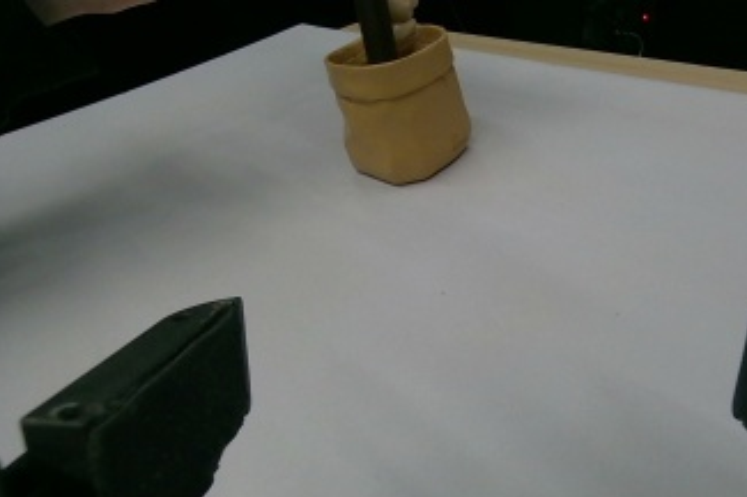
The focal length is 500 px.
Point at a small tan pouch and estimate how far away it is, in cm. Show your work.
Pixel: (398, 97)
Endpoints: (391, 64), (419, 180)
Apparent size = √((419 - 391)² + (180 - 64)²) = 119 px
Physical size ≈ 7.2 cm
Distance = focal length × physical size / apparent size = 500 × 7.2 / 119 = 30.3 cm
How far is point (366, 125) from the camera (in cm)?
29.9
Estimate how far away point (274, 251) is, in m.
0.290
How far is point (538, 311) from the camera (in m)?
0.223
